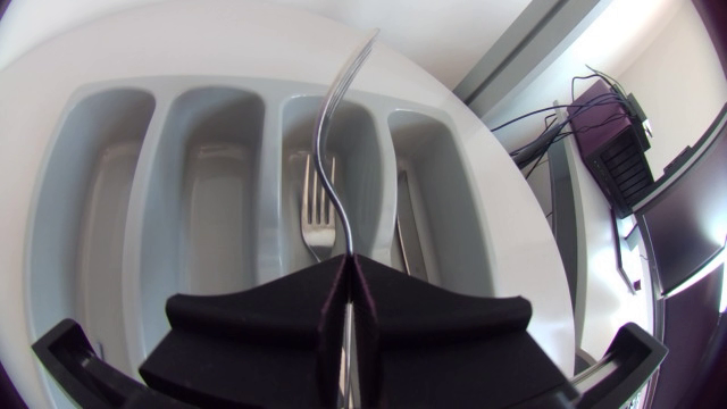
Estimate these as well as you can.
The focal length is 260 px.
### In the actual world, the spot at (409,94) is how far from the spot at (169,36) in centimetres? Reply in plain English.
The spot at (169,36) lies at a distance from the spot at (409,94) of about 29.2 centimeters.

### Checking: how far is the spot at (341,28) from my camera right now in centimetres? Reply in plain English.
In this image, the depth of the spot at (341,28) is roughly 30.3 centimeters.

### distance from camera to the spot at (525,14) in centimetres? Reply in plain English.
The distance between the camera and the spot at (525,14) comes out to 21.5 centimeters.

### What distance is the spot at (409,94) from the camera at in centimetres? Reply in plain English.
From the lens, the spot at (409,94) is about 27.9 centimeters away.

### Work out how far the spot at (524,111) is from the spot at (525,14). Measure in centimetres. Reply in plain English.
A straight line from the spot at (524,111) to the spot at (525,14) would be 57.7 centimeters long.

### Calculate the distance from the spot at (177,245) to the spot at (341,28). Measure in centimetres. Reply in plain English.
The distance of the spot at (177,245) from the spot at (341,28) is about 32.2 centimeters.

